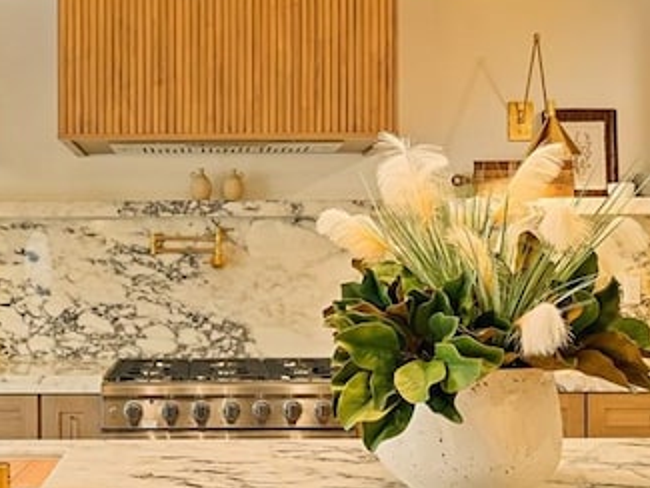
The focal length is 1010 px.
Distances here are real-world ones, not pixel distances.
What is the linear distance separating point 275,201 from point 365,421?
8.64 feet

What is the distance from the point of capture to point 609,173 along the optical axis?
414cm

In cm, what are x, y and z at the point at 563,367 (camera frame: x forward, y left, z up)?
(148, -33, -17)

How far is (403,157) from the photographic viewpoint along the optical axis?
1.50m

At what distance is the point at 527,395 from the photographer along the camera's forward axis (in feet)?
4.94

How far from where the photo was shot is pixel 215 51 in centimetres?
352

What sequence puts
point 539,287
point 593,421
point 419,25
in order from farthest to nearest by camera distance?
1. point 419,25
2. point 593,421
3. point 539,287

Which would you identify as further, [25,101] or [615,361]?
[25,101]

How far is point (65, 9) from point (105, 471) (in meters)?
2.13

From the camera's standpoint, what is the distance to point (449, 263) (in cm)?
152

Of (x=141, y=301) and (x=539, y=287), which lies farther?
(x=141, y=301)

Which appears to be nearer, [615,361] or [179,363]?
[615,361]

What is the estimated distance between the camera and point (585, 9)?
13.7 feet

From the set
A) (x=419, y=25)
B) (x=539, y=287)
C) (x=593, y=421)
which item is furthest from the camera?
(x=419, y=25)

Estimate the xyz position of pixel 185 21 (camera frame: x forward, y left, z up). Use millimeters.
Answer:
(3509, 488, 777)

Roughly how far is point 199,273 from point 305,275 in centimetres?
42

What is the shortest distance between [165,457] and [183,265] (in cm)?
214

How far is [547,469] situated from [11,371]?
2.50m

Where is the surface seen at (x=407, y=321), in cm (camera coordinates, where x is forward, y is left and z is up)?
(149, -12, -11)

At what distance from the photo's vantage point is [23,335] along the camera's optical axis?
155 inches

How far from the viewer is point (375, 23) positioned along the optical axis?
3.56m

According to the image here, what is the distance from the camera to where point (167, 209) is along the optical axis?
12.8 feet

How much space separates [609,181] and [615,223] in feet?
8.91
